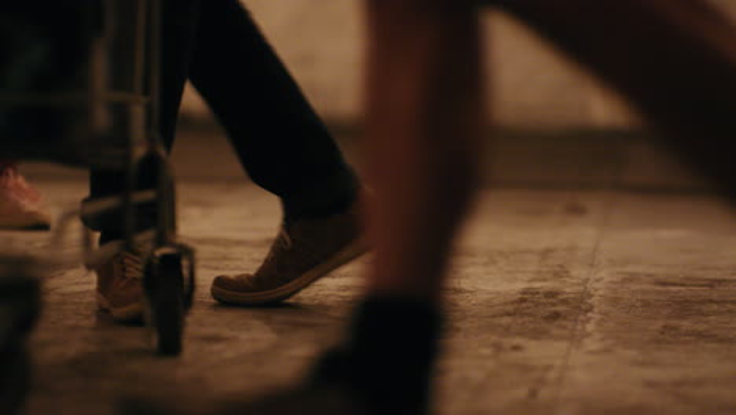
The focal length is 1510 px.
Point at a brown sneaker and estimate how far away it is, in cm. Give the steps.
Pixel: (296, 260)
Opposite edges: (219, 301), (359, 225)
Size in pixels = √((359 - 219)² + (301 - 225)²) = 159 px
Actual size ≈ 26.3 cm
Distance from the camera = focal length · actual size / size in pixels = 1510 · 26.3 / 159 = 249.8 cm
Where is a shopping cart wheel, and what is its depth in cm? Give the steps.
Pixel: (165, 299)
Opposite edges: (164, 249), (167, 354)
Size in pixels = √((167 - 164)² + (354 - 249)²) = 105 px
Actual size ≈ 15.0 cm
Distance from the camera = focal length · actual size / size in pixels = 1510 · 15.0 / 105 = 215.7 cm
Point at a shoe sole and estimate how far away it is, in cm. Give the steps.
Pixel: (293, 285)
Opposite edges: (222, 302), (367, 250)
Size in pixels = √((367 - 222)² + (302 - 250)²) = 154 px
Actual size ≈ 25.4 cm
Distance from the camera = focal length · actual size / size in pixels = 1510 · 25.4 / 154 = 249.1 cm
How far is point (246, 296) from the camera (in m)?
2.503
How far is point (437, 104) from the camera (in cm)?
169.3
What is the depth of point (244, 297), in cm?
250.2
